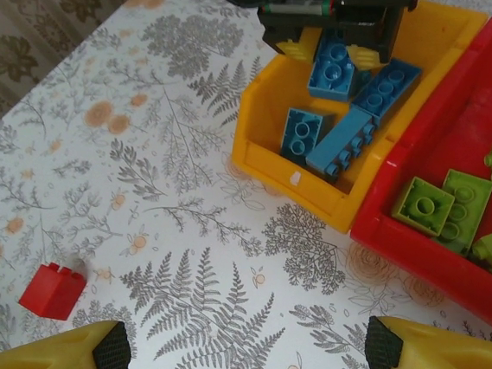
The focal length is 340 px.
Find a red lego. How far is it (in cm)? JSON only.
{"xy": [52, 291], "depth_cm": 29.3}
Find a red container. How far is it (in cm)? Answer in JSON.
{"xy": [414, 250], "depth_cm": 22.1}
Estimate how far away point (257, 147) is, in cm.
28.0
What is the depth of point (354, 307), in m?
0.254
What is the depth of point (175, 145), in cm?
36.6
